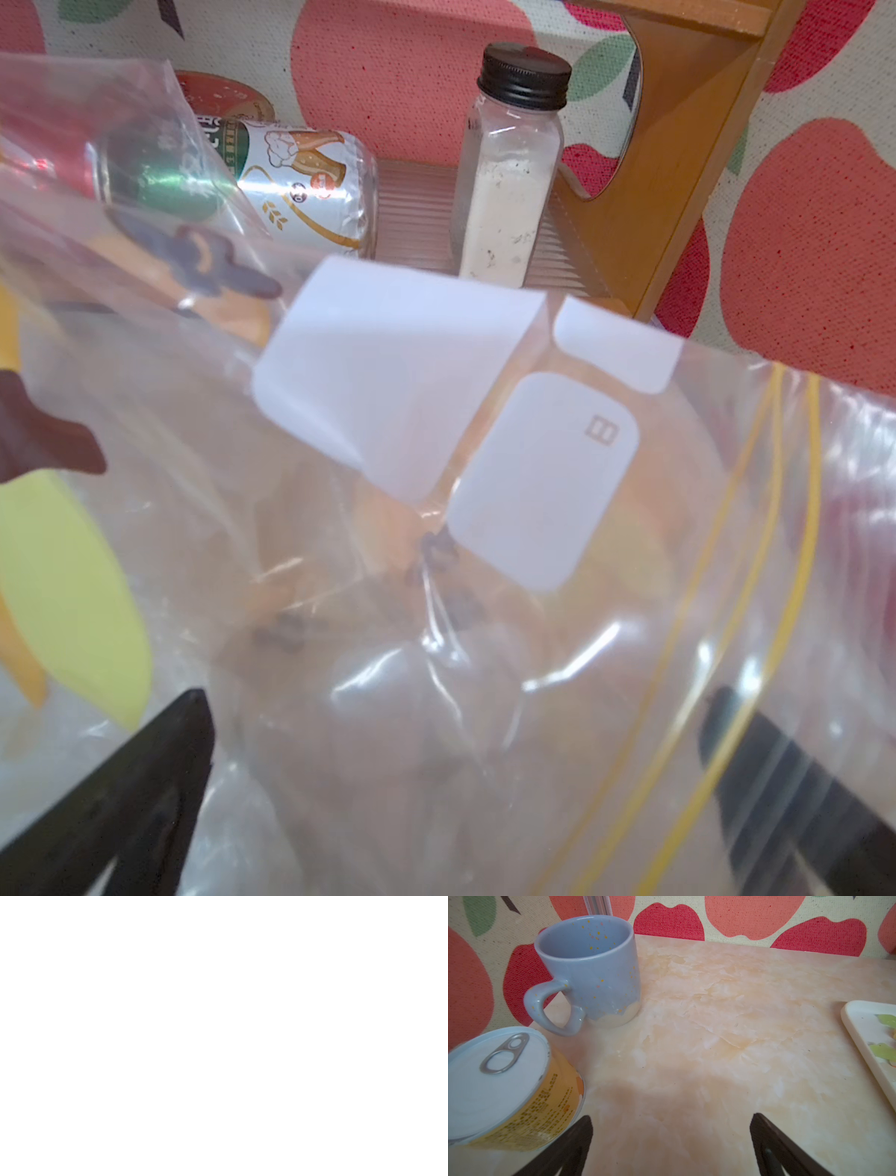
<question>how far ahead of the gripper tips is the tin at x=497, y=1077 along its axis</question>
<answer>About 2 cm.</answer>
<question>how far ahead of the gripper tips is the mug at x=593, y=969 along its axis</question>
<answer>About 8 cm.</answer>
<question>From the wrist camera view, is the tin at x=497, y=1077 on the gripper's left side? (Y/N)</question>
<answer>Y.</answer>
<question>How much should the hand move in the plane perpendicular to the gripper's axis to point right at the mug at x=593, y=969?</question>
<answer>6 cm to the left, 7 cm up.</answer>
